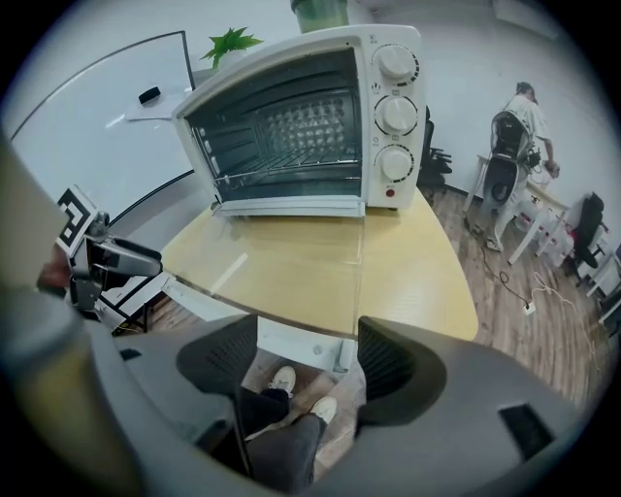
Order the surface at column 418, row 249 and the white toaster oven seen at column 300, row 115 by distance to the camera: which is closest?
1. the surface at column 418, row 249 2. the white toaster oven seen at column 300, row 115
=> 1
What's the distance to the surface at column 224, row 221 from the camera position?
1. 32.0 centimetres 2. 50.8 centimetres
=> 1
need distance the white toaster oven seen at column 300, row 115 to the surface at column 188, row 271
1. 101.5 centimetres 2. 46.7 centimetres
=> 2
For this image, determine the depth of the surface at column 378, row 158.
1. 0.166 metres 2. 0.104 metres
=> 1
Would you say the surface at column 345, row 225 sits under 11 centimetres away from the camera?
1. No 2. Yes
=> 1
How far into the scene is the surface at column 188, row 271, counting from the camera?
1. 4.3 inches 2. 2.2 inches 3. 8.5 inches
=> 3
